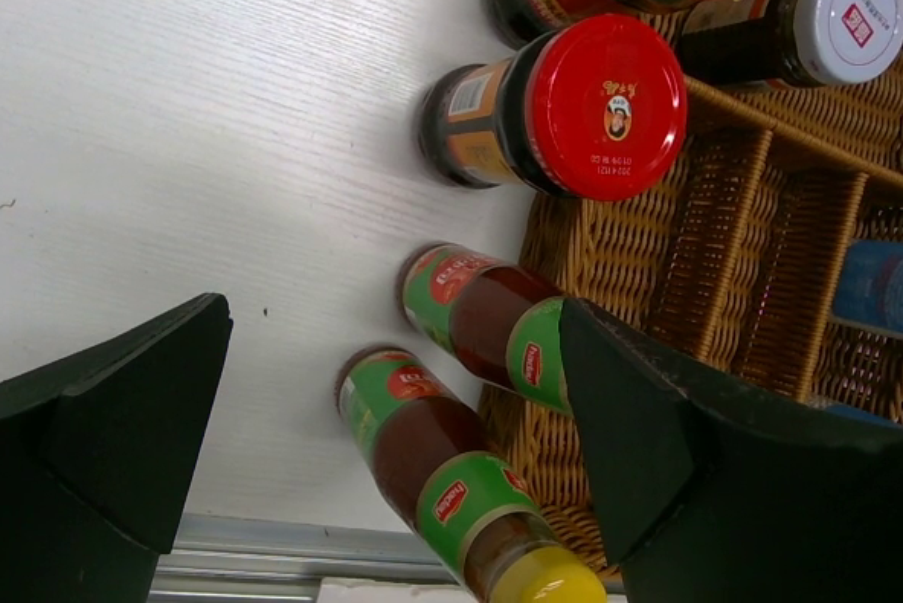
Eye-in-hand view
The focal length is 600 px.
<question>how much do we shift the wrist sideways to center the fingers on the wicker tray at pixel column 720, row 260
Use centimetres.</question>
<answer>Right: 18.0 cm</answer>
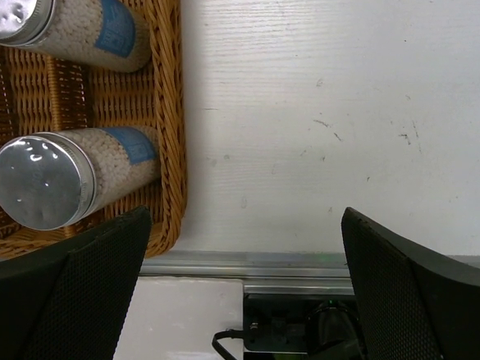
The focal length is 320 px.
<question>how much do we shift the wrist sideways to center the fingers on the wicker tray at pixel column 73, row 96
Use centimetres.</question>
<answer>Left: 16.7 cm</answer>
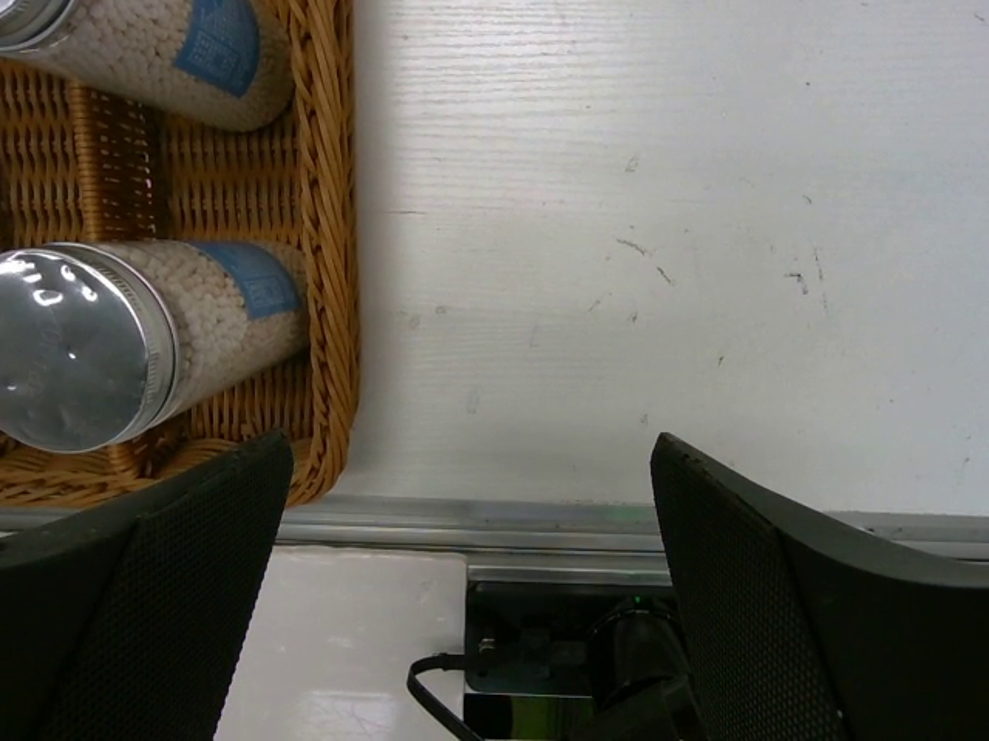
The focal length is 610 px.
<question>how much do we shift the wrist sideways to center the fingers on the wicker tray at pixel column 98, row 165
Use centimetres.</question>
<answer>Left: 16.0 cm</answer>
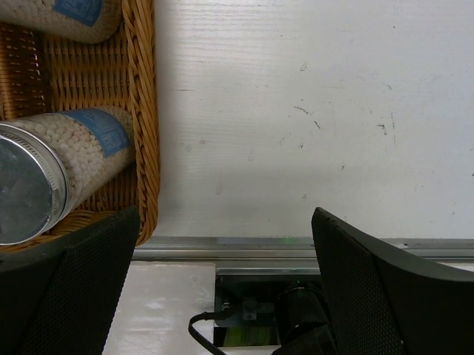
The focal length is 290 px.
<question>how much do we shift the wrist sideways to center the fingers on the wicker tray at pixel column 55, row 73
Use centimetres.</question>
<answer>Left: 15.7 cm</answer>
